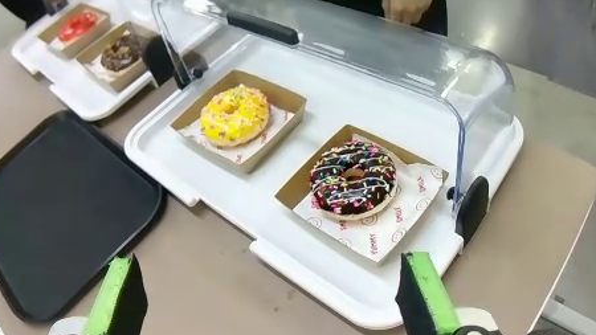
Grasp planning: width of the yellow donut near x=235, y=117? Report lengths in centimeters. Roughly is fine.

9cm.

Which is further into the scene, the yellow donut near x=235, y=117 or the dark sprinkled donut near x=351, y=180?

The yellow donut.

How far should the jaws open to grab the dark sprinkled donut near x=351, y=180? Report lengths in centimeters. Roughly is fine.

9cm.

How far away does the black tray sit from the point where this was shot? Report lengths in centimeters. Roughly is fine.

61cm.

